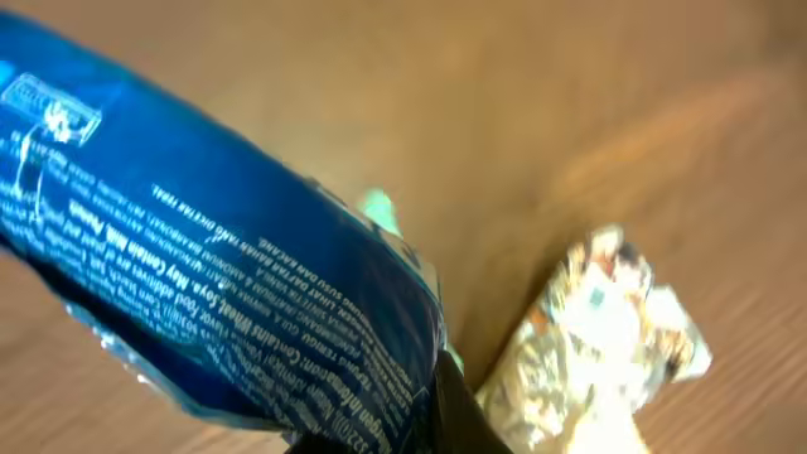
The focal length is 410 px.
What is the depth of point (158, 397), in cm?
27.8
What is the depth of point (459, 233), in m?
0.31
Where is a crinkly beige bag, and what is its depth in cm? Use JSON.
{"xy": [605, 329], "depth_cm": 25.8}
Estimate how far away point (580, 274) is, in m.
0.25
